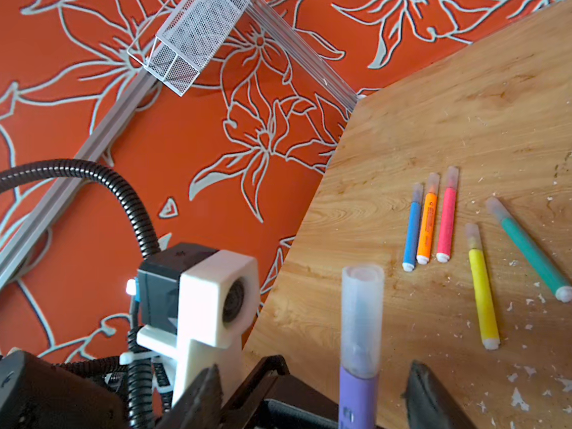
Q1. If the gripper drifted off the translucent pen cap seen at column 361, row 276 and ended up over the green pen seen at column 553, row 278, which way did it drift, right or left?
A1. right

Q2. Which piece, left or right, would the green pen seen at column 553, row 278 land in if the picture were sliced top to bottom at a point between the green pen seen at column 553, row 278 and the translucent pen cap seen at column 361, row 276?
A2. right

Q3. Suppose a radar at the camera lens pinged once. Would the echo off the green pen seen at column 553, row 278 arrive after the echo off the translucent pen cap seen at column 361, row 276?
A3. yes

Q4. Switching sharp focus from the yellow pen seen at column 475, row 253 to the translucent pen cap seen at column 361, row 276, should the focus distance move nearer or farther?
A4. nearer

